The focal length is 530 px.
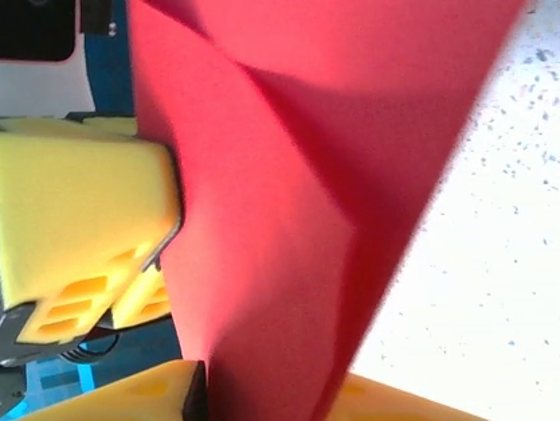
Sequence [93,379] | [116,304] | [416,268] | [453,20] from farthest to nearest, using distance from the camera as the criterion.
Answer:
1. [93,379]
2. [416,268]
3. [116,304]
4. [453,20]

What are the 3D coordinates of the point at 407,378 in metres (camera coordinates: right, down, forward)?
(0.076, 0.101, 0.328)

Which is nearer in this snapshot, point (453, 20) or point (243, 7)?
point (453, 20)

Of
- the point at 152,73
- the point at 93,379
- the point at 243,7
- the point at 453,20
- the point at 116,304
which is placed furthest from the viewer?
the point at 93,379

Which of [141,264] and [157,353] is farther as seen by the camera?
[157,353]

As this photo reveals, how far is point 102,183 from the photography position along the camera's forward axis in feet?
0.300

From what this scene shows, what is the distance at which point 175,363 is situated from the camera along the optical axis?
87mm

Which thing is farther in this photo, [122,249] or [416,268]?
[416,268]

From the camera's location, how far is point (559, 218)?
19.9 cm

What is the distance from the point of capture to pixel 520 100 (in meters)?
0.205

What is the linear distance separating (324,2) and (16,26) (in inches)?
4.74

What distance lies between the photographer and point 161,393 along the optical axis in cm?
7.5

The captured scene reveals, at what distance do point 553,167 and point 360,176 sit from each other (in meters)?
0.163

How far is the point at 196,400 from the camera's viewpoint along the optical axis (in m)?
0.083

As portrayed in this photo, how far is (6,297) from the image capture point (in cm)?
9.1

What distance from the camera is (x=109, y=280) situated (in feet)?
0.344

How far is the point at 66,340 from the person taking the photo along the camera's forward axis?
127 mm

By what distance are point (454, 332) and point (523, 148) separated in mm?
107

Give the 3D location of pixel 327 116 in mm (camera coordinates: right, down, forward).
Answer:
(6, -12, 65)

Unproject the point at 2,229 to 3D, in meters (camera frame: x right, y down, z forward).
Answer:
(-0.050, 0.003, 0.091)

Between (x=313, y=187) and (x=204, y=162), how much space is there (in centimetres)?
2.7

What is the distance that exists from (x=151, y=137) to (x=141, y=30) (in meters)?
0.022

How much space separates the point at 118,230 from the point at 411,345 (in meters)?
0.260
